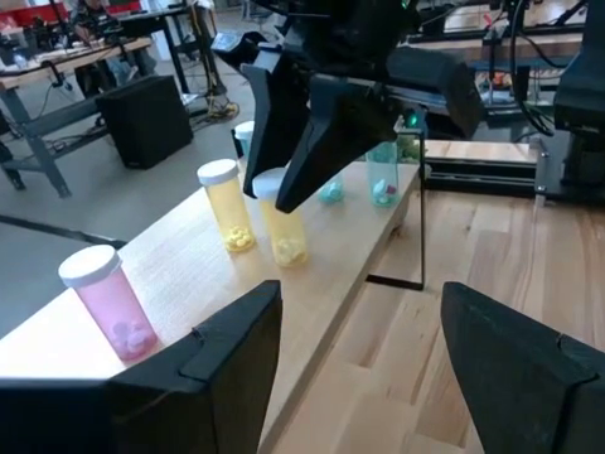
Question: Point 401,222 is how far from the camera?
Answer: ~54.8 centimeters

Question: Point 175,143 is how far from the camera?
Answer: ~340.9 centimeters

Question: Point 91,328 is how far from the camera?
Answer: ~25.9 centimeters

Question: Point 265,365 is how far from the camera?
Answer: ~8.6 centimeters

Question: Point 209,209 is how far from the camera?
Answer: ~36.3 centimeters

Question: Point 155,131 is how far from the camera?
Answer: ~323.0 centimeters

